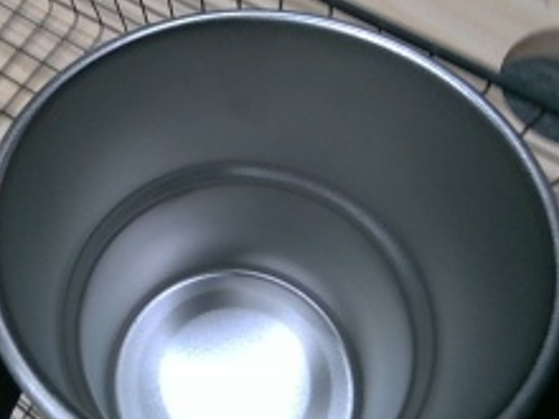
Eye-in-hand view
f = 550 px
Query: For the log: distance between pixel 67,158 and pixel 168,354, in inches? Use a full sentence.
Result: distance from pixel 67,158 to pixel 168,354 is roughly 2.2 inches
Query: Looking at this photo, what's the depth of pixel 191,361, in inches? Use a full sentence.
Result: The depth of pixel 191,361 is 4.8 inches.
Query: distance camera pixel 478,344
In inches, please. Use a full sentence.
Result: Pixel 478,344 lies at roughly 3.4 inches from the camera.
Query: How far back from the lens is pixel 212,328, in inches? Use a full sentence.
Result: Measured from the camera, pixel 212,328 is 4.9 inches away.
Query: Along the viewing direction, how far away is pixel 135,316, in inches? Use a full sentence.
Result: The z-distance from the camera to pixel 135,316 is 4.8 inches.
Query: How far does pixel 29,49 sit from pixel 191,361, in inches? Tell me briefly.
Result: Straight-line distance, pixel 191,361 to pixel 29,49: 6.0 inches.
Query: Give an estimate of the distance between pixel 135,316 and pixel 212,328. In inches, please. Use a full sentence.
Result: Between pixel 135,316 and pixel 212,328, the distance is 0.7 inches.
Query: Which is at less depth: pixel 29,49 or pixel 67,158? Use a full sentence.
Result: For pixel 29,49 versus pixel 67,158, closer to the camera is pixel 67,158.
